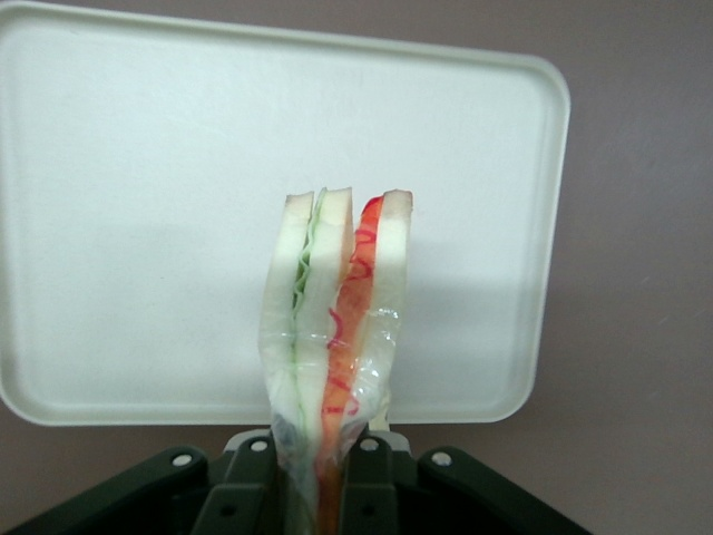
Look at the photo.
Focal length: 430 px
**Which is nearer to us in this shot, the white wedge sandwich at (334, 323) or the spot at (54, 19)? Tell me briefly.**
Going with the white wedge sandwich at (334, 323).

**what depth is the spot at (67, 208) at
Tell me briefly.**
Somewhere near 28.0 centimetres.

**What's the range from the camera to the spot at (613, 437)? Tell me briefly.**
I'd estimate 37.0 centimetres.

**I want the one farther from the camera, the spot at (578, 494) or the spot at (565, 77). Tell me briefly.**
The spot at (578, 494), I'd say.

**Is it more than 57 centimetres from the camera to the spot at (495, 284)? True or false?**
false

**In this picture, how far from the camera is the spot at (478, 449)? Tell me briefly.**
Looks like 35.3 centimetres.

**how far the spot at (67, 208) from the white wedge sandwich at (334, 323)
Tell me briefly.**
That's roughly 24.6 centimetres.

